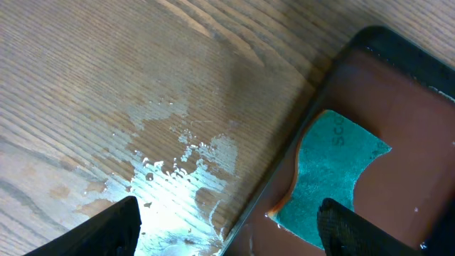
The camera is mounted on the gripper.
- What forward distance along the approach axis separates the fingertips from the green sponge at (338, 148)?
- 106 mm.
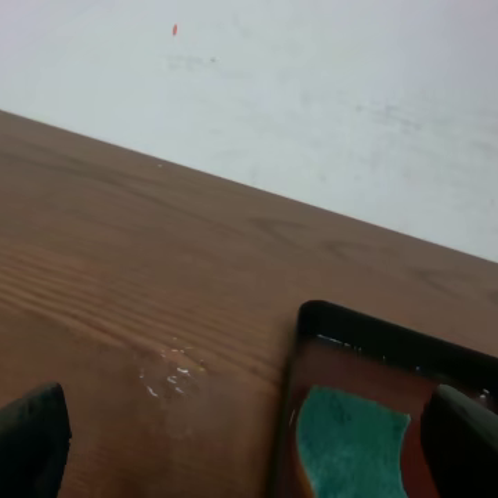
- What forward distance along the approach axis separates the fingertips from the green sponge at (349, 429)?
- 123 mm.
